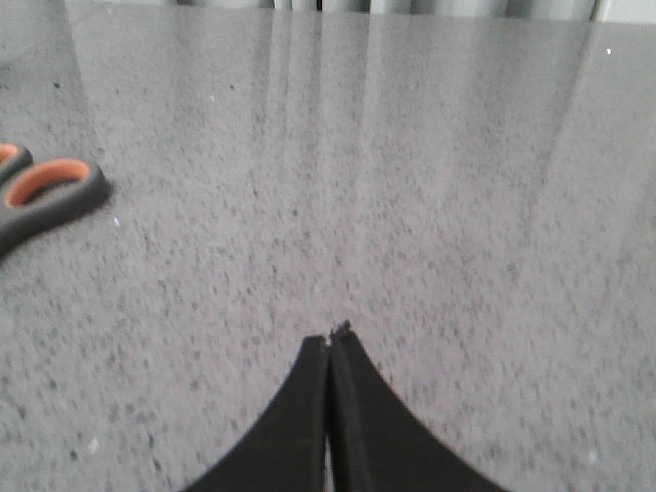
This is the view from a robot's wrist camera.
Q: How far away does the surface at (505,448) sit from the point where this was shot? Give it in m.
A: 0.151 m
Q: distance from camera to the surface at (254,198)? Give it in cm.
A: 25.8 cm
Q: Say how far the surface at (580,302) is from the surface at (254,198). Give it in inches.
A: 6.2 in
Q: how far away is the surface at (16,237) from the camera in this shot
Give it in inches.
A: 8.6 in
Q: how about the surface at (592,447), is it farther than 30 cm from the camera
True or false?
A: false
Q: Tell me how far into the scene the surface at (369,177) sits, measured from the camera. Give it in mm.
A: 281 mm
